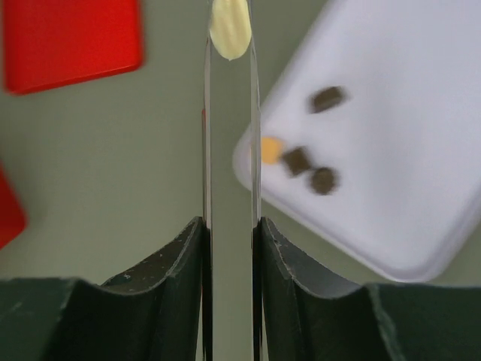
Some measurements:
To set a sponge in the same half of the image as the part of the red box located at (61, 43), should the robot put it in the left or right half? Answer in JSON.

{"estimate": "left"}

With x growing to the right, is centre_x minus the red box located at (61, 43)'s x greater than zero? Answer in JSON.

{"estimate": "yes"}

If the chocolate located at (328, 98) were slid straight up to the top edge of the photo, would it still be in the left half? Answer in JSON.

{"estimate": "no"}

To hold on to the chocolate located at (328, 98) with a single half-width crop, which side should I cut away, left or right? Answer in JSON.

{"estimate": "left"}

